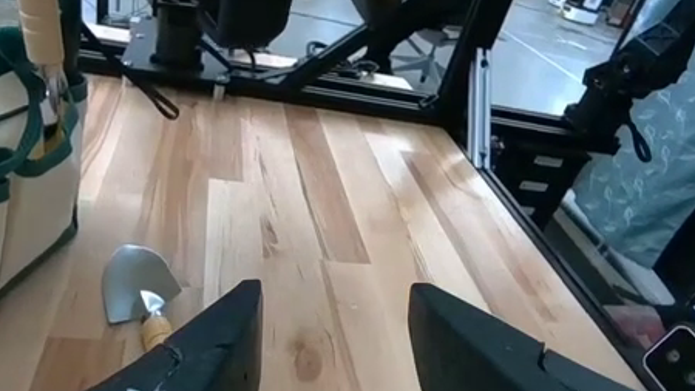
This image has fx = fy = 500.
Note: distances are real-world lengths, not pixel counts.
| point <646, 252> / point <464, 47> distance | 1.981 meters |
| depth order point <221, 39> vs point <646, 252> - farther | Point <646, 252> |
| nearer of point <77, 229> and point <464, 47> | Point <77, 229> |
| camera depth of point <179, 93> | 0.589 meters |
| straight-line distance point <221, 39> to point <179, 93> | 0.442 meters |
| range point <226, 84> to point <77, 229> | 0.307 meters |
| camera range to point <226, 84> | 0.604 meters |
